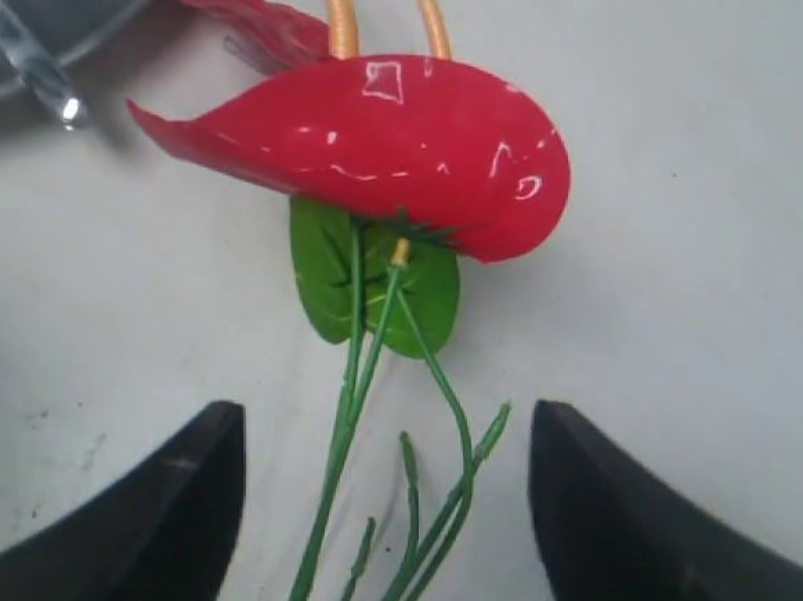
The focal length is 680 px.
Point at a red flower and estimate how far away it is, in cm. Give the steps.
Location: (431, 141)
Endpoints: (328, 202), (388, 55)
Size in the image = sqrt((388 - 328)^2 + (202 - 55)^2) = 159 px
Physical size ≈ 3.9 cm
Distance from the camera = focal length * physical size / size in the image = 680 * 3.9 / 159 = 16.7 cm
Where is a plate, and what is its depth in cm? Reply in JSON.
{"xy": [72, 6], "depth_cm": 20.0}
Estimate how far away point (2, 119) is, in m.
0.201
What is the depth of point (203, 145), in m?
0.164
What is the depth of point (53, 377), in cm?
20.9
